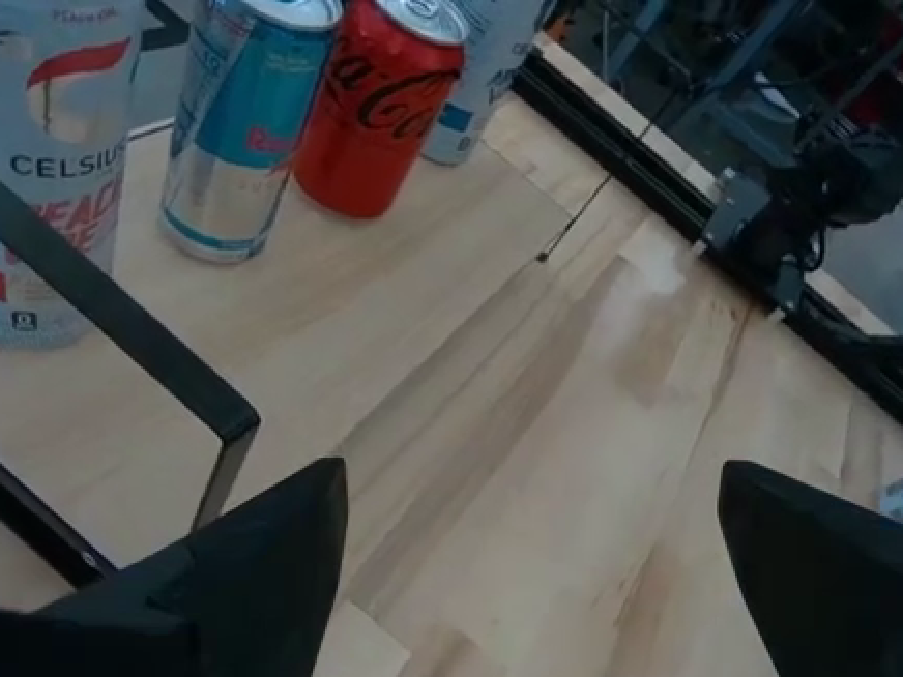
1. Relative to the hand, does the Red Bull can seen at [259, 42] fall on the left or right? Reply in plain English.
It's left for the Red Bull can seen at [259, 42].
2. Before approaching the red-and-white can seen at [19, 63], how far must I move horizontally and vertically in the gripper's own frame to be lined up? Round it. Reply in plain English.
To center the red-and-white can seen at [19, 63] on the tool axis, the gripper moves 5 inches left and 3 inches up.
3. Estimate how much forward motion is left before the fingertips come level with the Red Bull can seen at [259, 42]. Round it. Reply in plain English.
7 inches forward.
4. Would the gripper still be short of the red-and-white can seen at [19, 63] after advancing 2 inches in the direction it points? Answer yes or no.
Yes
